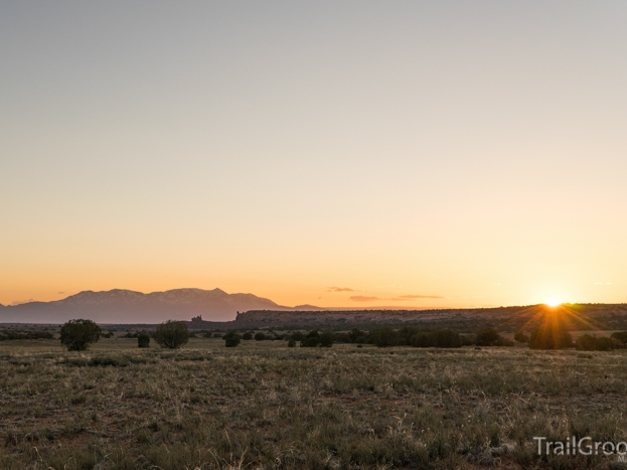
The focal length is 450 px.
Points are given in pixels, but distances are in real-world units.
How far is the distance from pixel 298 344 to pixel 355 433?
180 ft

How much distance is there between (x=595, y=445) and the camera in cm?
843

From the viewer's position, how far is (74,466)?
803 centimetres

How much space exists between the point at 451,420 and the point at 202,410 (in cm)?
702

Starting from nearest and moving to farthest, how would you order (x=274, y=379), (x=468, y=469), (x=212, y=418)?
(x=468, y=469) < (x=212, y=418) < (x=274, y=379)

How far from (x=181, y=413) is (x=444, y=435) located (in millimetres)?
7338

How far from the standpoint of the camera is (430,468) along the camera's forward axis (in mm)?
7769

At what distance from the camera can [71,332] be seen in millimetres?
44508

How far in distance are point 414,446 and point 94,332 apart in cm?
4569

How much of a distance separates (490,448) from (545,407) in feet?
17.5

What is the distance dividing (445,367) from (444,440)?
15.0 meters

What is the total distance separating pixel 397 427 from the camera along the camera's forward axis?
10382 mm

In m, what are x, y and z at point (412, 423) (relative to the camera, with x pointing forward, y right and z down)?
(10.55, 2.32, 4.44)

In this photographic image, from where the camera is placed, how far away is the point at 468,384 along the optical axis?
1700 centimetres

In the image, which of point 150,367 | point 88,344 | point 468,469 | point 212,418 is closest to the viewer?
point 468,469

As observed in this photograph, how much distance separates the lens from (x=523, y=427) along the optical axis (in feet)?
32.3

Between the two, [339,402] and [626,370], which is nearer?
[339,402]

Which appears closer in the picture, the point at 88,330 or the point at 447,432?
the point at 447,432

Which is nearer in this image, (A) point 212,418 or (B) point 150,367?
(A) point 212,418

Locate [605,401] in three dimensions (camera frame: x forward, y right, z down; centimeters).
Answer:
(1470, 955, 545)

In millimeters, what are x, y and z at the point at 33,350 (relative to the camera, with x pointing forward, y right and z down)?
(40250, -25254, 10485)

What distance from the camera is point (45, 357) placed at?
1109 inches

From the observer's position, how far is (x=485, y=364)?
24579 mm
